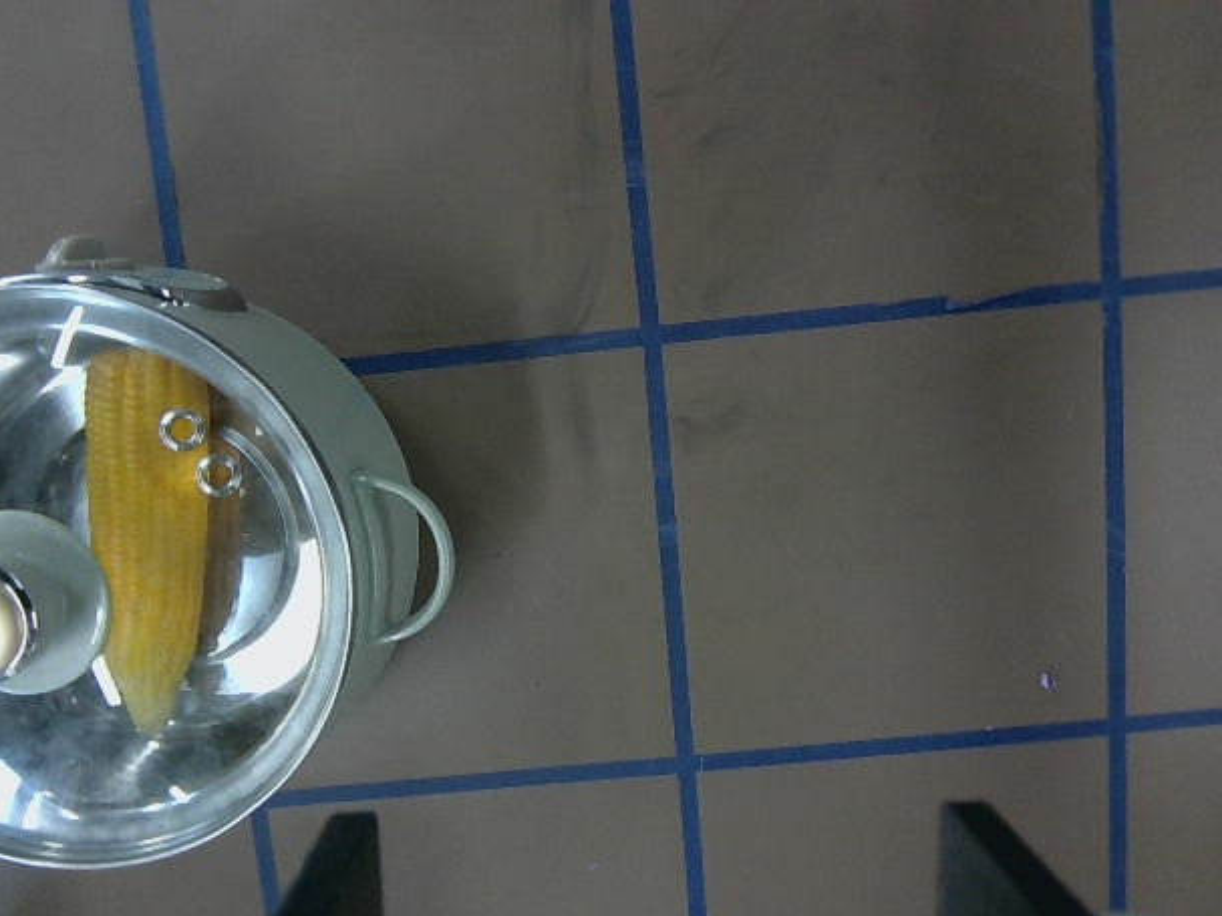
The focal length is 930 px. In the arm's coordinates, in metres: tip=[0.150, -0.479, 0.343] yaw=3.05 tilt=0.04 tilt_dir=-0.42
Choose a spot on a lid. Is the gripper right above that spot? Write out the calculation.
Lid: pixel (145, 615)
Going straight down, the gripper lands at: (628, 538)
Offset right in the picture ≈ -0.218 m
Offset up in the picture ≈ -0.019 m
Picture right, in the arm's axes = (cos(yaw), sin(yaw)) = (cos(3.05), sin(3.05)) = (-0.996, 0.091)
Picture up, in the arm's axes = (-sin(yaw), cos(yaw)) = (-0.091, -0.996)
Move = offset right × picture right + offset up × picture up = -0.218 × (-0.996, 0.091) + (-0.019) × (-0.091, -0.996) = (0.219, -0.001) m
Goal = tip + move = (0.150, -0.479) + (0.219, -0.001) = (0.369, -0.480) m
Length of the move = √(0.219² + (-0.001)²) = 0.219 m
Lined up (within 0.02 m)? 0.219 ≥ 0.02, so no
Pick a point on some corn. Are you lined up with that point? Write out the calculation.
Corn: pixel (145, 498)
Going straight down, the gripper lands at: (628, 538)
Offset right in the picture ≈ -0.213 m
Offset up in the picture ≈ 0.035 m
Picture right, in the arm's axes = (cos(yaw), sin(yaw)) = (cos(3.05), sin(3.05)) = (-0.996, 0.091)
Picture up, in the arm's axes = (-sin(yaw), cos(yaw)) = (-0.091, -0.996)
Move = offset right × picture right + offset up × picture up = -0.213 × (-0.996, 0.091) + 0.035 × (-0.091, -0.996) = (0.209, -0.054) m
Goal = tip + move = (0.150, -0.479) + (0.209, -0.054) = (0.359, -0.533) m
Length of the move = √(0.209² + (-0.054)²) = 0.216 m
Lined up (within 0.02 m)? 0.216 ≥ 0.02, so no
